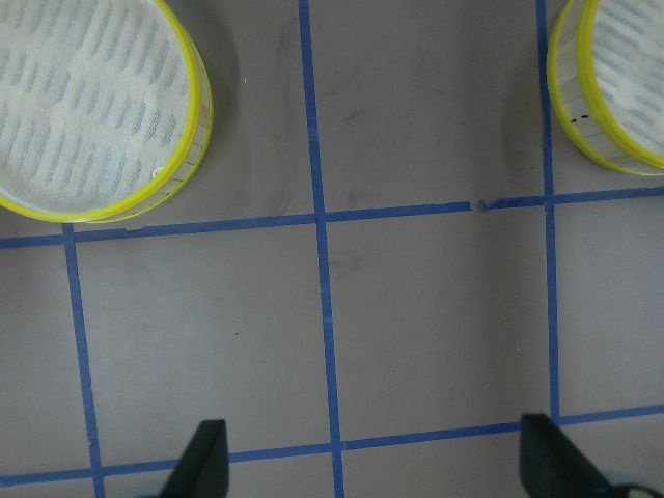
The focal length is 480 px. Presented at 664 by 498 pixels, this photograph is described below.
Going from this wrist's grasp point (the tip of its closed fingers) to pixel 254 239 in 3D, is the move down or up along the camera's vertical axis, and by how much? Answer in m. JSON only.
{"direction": "up", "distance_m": 0.067}

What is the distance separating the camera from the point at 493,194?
0.49 metres

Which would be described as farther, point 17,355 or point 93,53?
point 17,355

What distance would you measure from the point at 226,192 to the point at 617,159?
381 millimetres

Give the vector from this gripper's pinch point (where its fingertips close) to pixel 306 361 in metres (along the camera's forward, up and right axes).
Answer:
(0.332, -0.059, -0.043)

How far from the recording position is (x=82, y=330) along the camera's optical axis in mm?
472

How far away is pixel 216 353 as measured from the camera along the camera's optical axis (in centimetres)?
48.4

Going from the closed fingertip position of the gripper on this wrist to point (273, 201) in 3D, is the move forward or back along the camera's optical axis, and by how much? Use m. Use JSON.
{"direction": "forward", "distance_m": 0.315}

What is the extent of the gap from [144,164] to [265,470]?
1.082 ft

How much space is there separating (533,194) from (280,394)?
33.2cm

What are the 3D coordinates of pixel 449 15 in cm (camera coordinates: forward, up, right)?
(47.1, 22.7, 11.0)

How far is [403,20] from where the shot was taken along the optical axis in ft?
1.53

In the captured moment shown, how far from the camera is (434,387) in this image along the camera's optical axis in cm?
50.5

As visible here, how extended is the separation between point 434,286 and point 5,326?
1.399ft

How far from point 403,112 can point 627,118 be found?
0.22 meters

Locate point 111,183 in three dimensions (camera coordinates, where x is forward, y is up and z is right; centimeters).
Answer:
(43.1, 5.6, -20.4)

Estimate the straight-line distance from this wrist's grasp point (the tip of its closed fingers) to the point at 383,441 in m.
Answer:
0.38

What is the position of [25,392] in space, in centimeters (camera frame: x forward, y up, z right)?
(47.3, -14.6, -31.1)

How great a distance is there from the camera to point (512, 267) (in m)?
0.50

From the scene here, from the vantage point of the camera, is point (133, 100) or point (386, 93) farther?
point (386, 93)

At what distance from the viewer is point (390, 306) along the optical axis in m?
0.49

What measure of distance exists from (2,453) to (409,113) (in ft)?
1.74

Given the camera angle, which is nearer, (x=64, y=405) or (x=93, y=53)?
(x=93, y=53)

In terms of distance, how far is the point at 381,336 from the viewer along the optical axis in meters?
0.49

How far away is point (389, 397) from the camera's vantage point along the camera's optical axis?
0.50 m
